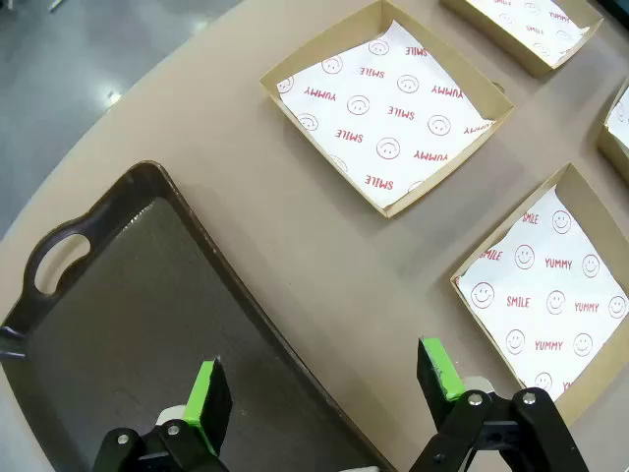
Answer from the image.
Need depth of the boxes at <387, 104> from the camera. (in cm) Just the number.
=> 26.2
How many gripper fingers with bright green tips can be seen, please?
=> Two
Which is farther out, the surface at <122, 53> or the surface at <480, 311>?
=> surface at <122, 53>
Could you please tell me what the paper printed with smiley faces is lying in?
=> In the cardboard trays
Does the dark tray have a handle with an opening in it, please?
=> Yes, it does
